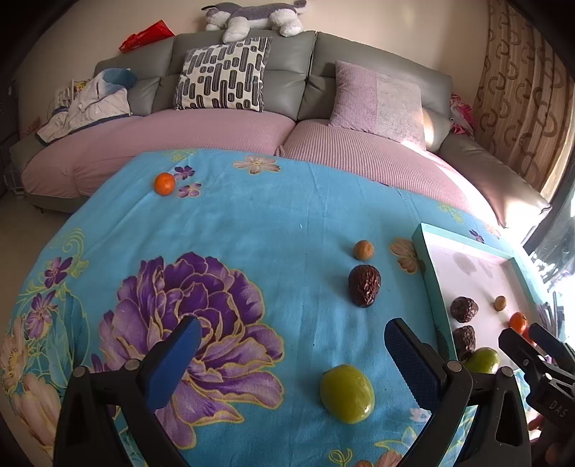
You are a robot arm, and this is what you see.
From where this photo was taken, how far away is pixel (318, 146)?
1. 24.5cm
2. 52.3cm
2. 52.3cm
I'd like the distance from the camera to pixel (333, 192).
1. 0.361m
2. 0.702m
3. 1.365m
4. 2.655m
1. 0.361m
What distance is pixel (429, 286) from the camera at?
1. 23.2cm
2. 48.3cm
1. 23.2cm
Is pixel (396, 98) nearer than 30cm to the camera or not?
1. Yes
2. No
2. No
